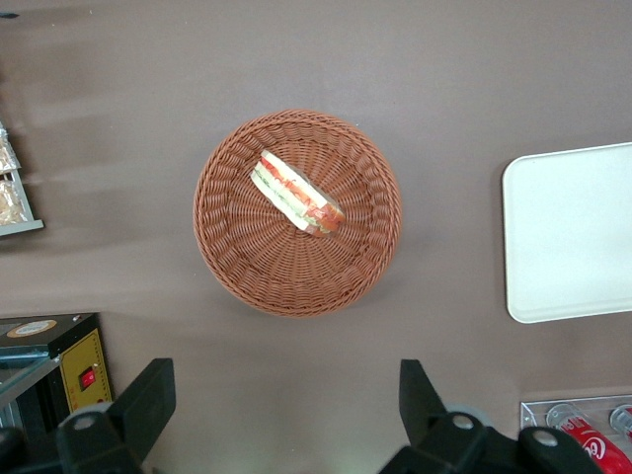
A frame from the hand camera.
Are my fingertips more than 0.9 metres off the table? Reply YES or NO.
NO.
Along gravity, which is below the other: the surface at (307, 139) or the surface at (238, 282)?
surface at (307, 139)
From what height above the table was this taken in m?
0.592
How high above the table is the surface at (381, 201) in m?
0.037
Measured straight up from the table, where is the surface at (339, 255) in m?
0.016
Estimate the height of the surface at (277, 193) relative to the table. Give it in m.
0.092
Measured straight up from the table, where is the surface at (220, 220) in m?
0.022
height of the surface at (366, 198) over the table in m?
0.017
